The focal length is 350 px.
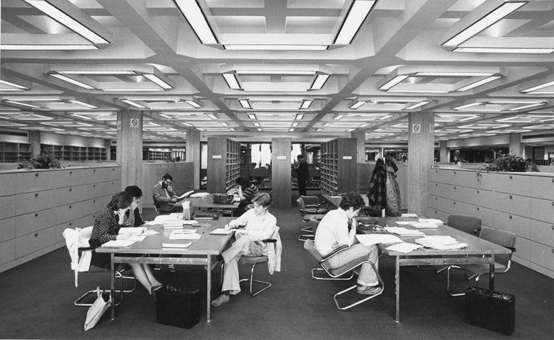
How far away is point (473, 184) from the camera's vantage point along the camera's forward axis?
750cm

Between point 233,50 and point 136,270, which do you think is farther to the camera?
point 233,50

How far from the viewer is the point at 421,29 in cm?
436

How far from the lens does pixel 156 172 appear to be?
12430 mm

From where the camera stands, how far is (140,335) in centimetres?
346

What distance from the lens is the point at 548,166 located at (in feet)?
36.2

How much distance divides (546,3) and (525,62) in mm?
1429

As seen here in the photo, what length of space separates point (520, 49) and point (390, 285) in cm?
376

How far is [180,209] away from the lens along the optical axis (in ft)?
28.1

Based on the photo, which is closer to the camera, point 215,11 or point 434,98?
point 215,11

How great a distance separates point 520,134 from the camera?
1914 cm

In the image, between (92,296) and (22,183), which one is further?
(22,183)

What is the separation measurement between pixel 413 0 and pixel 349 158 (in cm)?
886

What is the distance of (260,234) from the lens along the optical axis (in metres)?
4.49

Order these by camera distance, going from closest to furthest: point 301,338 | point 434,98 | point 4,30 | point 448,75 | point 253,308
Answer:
point 301,338 < point 253,308 < point 4,30 < point 448,75 < point 434,98

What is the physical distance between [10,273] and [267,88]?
583 centimetres

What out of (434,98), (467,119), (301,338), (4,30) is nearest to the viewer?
(301,338)

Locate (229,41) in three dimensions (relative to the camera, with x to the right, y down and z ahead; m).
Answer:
(-0.65, -1.74, 4.73)

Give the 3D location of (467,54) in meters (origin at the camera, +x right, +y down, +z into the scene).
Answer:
(3.05, -1.85, 5.57)

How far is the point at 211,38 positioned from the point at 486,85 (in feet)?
20.0

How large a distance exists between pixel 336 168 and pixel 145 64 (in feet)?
27.3

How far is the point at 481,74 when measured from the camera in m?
6.25

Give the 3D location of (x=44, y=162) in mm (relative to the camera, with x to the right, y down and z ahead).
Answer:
(-4519, -141, 6742)
